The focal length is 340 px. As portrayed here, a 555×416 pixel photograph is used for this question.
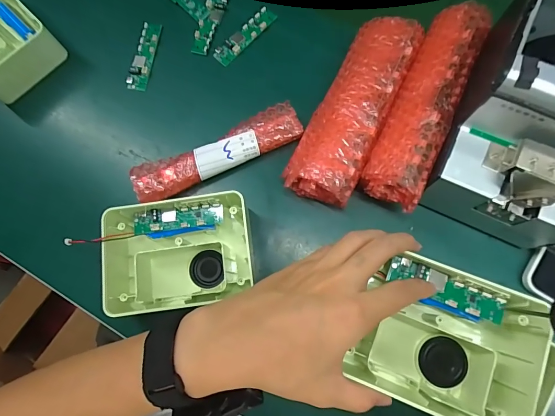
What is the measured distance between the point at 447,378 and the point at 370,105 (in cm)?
25.1

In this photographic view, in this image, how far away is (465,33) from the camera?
33.0 centimetres

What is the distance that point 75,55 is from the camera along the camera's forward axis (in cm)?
43.4

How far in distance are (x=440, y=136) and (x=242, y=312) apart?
0.236 metres

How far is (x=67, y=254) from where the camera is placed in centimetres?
44.1

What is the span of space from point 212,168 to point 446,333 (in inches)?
10.66

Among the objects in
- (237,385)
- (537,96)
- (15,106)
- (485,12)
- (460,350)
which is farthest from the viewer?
(15,106)

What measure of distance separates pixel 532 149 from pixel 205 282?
0.314 metres

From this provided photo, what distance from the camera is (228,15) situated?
0.432 metres

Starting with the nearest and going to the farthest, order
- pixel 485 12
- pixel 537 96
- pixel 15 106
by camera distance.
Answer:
pixel 537 96, pixel 485 12, pixel 15 106

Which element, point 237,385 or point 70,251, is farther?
point 70,251

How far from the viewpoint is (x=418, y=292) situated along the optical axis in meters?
0.250

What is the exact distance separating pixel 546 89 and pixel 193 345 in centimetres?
29.9

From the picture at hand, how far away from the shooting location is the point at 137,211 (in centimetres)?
35.6

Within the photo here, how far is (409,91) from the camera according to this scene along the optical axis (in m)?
0.339

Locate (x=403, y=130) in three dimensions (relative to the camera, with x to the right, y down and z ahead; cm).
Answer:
(11.6, -7.1, 31.7)

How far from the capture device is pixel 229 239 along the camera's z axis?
37.4 centimetres

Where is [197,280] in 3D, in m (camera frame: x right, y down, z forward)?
(-0.084, 0.076, 0.357)

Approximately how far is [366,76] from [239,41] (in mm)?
172

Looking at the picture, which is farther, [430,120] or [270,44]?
[270,44]

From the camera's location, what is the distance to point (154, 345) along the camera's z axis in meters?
0.233

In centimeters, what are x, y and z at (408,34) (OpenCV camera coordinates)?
(13.4, -17.7, 35.0)

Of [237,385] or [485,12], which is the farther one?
[485,12]
